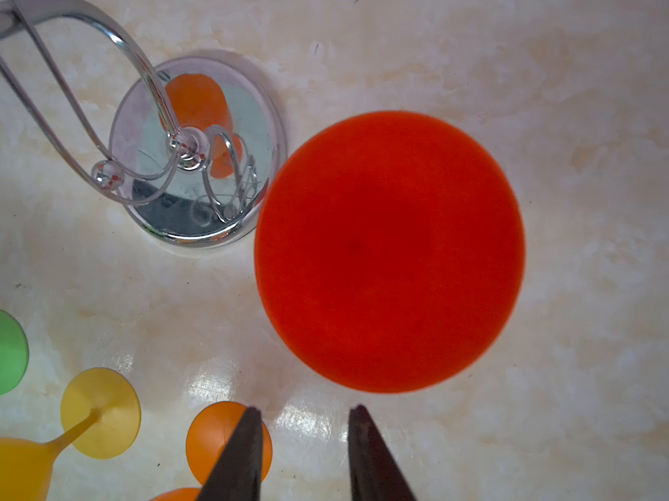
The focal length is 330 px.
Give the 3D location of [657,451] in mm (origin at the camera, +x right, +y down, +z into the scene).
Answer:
(242, 142, 278)

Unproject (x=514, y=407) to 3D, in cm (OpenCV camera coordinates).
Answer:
(13.9, 11.5, 27.5)

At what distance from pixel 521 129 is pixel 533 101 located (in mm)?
22

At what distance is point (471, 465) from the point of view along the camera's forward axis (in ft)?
0.907

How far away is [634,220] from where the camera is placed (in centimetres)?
27.2

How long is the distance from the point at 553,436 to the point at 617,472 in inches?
2.05

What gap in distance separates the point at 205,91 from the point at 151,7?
99 mm

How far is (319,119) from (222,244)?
0.126 m

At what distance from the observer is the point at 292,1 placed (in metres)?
0.263

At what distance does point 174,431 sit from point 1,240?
227 millimetres

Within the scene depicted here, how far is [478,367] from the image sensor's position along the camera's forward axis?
274 mm

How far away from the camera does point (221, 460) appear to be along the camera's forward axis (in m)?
0.072

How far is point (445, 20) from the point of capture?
0.265 meters

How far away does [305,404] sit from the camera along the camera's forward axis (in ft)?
0.896

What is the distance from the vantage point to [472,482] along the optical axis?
0.908 feet

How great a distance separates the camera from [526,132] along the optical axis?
10.58 inches

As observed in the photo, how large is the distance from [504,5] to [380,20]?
0.313ft

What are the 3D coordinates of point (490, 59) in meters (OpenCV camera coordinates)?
(0.121, -0.142, 0.267)
